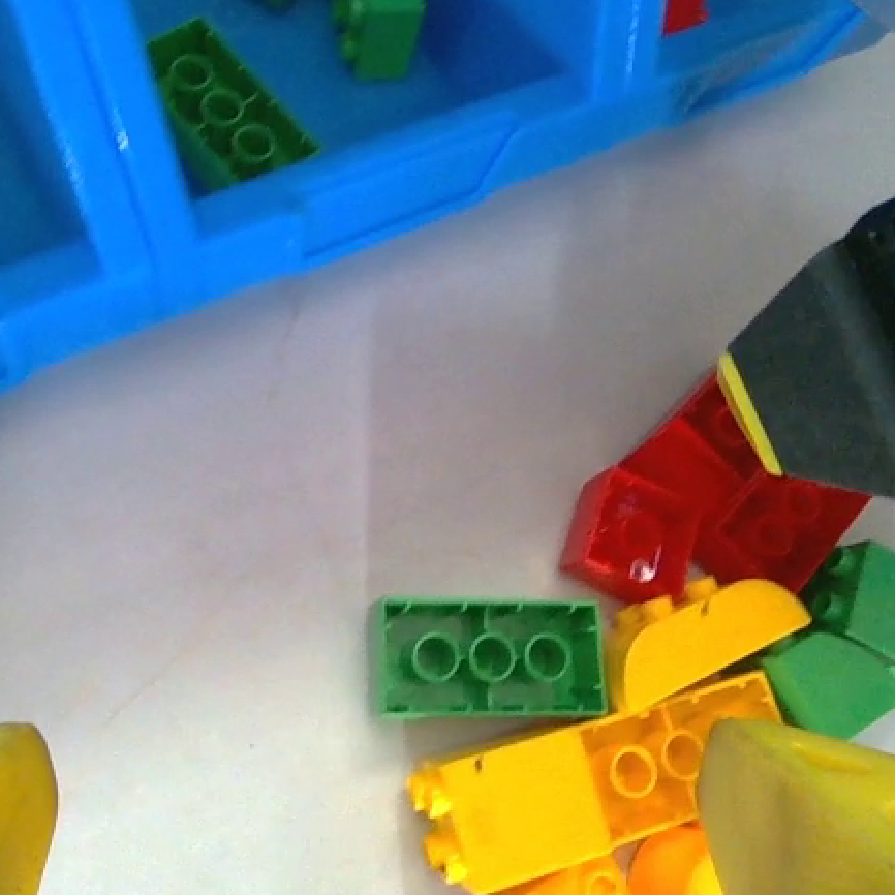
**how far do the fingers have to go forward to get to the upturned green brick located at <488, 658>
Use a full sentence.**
The remaining forward travel before the fingers are even with the upturned green brick located at <488, 658> is 12 centimeters.

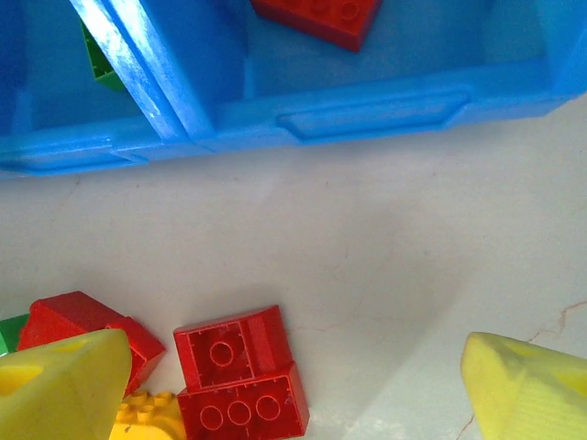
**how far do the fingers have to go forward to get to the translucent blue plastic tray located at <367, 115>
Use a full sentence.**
The remaining forward travel before the fingers are even with the translucent blue plastic tray located at <367, 115> is 8 centimeters.

